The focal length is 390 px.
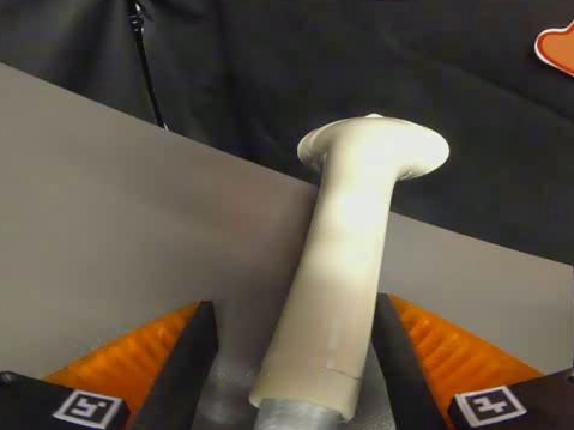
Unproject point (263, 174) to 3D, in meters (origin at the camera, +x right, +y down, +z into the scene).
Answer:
(-0.015, -0.028, 0.239)

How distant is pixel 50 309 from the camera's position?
17.1cm

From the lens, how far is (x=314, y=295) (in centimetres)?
14.5

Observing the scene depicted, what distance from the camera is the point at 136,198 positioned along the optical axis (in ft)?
0.702

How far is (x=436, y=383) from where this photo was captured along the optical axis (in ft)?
0.307

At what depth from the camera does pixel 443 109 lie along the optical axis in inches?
20.10

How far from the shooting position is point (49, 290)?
176mm

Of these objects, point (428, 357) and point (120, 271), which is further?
point (120, 271)

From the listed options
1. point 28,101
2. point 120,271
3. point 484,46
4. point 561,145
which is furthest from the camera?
point 561,145

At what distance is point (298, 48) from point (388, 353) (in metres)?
0.545

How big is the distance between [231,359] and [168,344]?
0.181 ft

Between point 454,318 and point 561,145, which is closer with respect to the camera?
point 454,318

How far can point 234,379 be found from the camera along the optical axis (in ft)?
0.553

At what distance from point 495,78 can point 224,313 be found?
462 mm

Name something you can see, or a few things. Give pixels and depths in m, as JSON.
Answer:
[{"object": "garment steamer", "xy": [337, 268], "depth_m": 0.152}, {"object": "bench", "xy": [25, 232], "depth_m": 0.190}]

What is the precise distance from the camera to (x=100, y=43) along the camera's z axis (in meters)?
0.589

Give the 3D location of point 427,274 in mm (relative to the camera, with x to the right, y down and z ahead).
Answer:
(78, 41, 210)

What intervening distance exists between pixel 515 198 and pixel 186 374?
61.7 centimetres
